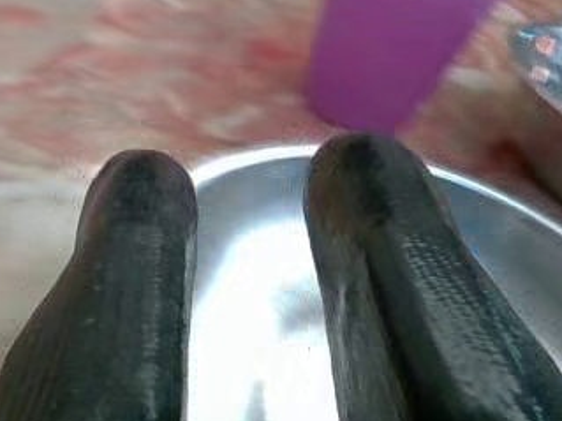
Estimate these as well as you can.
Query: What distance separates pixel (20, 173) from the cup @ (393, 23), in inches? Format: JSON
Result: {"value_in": 6.1}
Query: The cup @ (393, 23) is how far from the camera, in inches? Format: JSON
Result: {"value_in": 11.0}
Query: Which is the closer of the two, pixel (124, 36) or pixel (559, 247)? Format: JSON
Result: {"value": "pixel (559, 247)"}
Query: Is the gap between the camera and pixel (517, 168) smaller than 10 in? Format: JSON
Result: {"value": false}
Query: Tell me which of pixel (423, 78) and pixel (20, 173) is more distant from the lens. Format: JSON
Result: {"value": "pixel (423, 78)"}
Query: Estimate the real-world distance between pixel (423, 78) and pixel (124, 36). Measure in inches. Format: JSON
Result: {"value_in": 5.9}
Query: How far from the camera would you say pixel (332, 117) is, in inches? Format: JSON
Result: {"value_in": 12.2}
